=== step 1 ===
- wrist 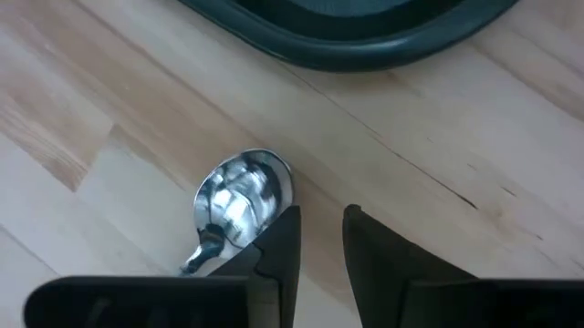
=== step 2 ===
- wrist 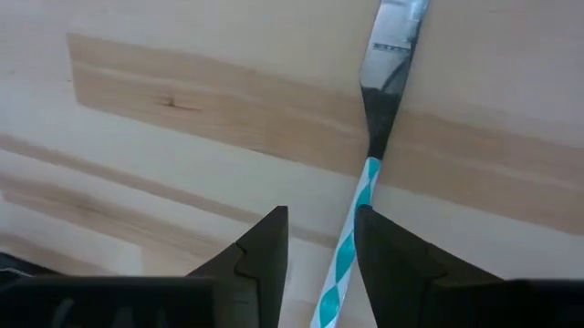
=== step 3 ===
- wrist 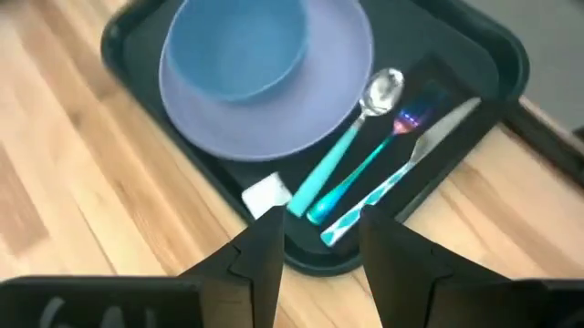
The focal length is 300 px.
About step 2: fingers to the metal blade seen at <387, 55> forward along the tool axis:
34 millimeters
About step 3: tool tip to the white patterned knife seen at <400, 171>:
229 millimeters
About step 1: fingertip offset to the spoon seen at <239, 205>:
Left by 32 millimeters, then up by 1 millimeter, then forward by 7 millimeters
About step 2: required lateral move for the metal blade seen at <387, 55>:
Right
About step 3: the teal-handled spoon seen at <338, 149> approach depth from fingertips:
215 millimeters
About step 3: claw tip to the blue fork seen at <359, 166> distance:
223 millimeters
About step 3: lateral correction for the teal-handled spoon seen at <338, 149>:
Right
